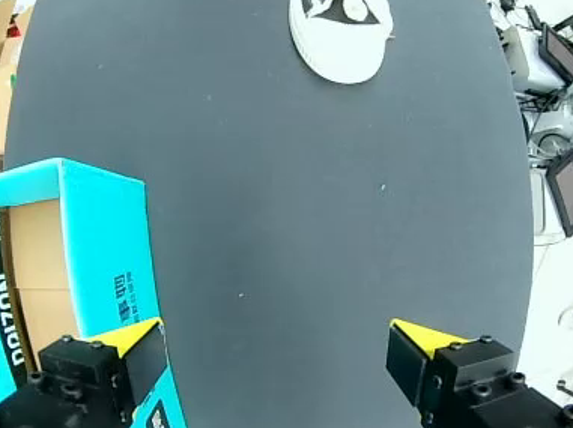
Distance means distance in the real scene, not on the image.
Question: How far is pixel <357, 293> located from pixel <301, 263>? Roughly is fine.
Answer: 7 centimetres.

Question: In this picture, how far from the camera is pixel <233, 223>? Roughly is fine.
Answer: 31 centimetres.

Question: How far are pixel <233, 223> and pixel <68, 221> from each other? Roughly is fine.
Answer: 17 centimetres.

